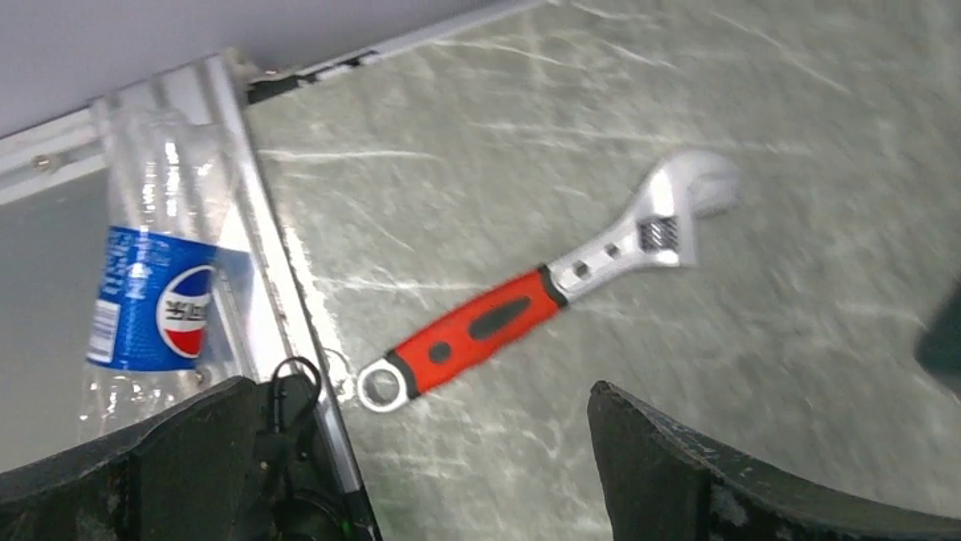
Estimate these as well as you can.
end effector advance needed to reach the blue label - 4.4 inches.
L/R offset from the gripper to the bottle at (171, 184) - Left: 5.6 inches.
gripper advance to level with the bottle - 6.6 inches.
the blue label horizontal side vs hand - Left.
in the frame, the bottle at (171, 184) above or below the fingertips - Above.
